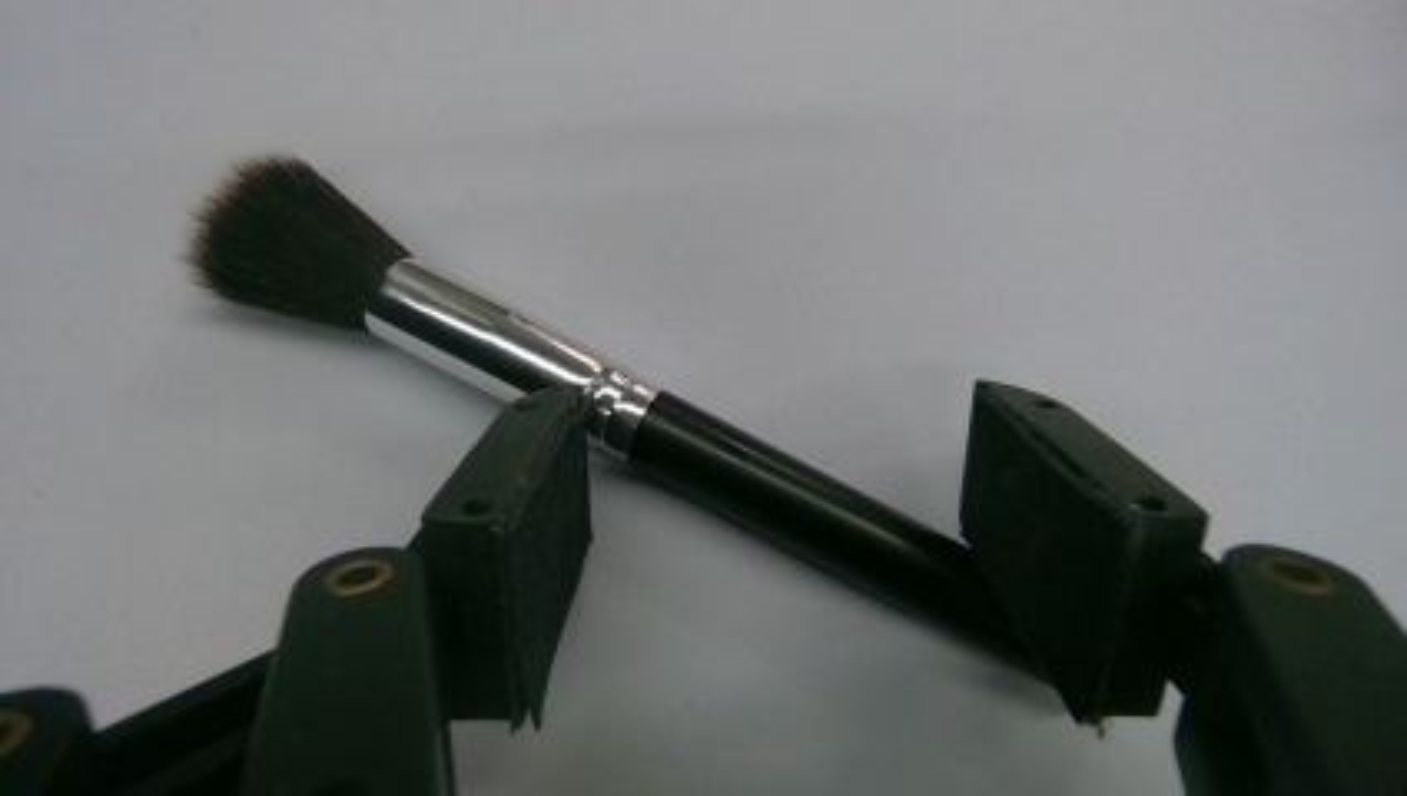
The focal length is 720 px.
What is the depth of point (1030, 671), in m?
0.100
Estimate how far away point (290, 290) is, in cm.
10.9
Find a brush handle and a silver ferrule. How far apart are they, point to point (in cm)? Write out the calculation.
Brush handle: at (834, 525), depth ≈ 10.1 cm
Silver ferrule: at (433, 316), depth ≈ 10.8 cm
Difference in the image plane ≈ 6.6 cm
Depth difference = 10.8 - 10.1 = 0.7 cm
Total distance = sqrt(difference in the image plane^2 + depth difference^2) = sqrt(6.6^2 + 0.7^2) = 6.6 cm
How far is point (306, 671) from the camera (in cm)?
5.0
